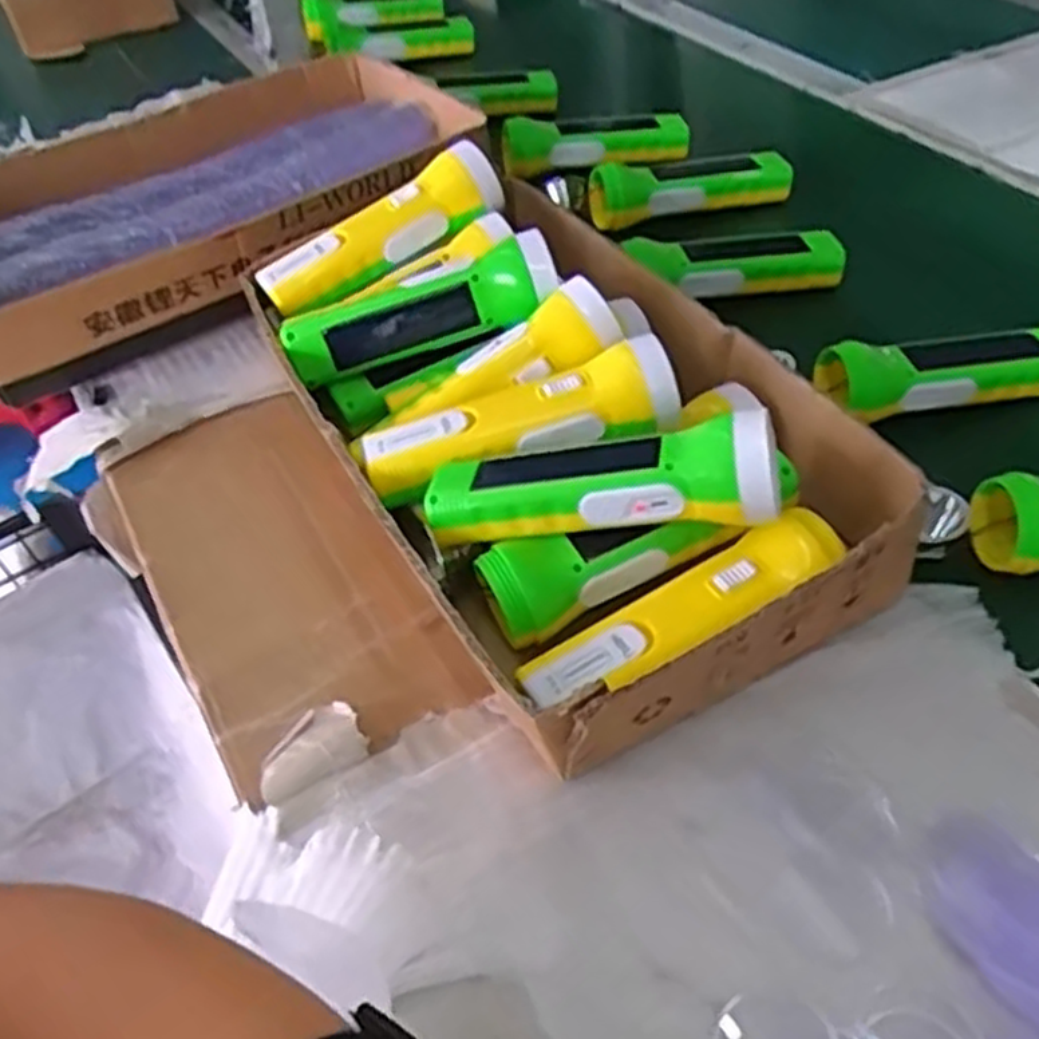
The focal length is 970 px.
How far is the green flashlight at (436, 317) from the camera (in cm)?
58.3
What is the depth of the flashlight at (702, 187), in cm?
78.0
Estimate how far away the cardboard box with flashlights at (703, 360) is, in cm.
54.0
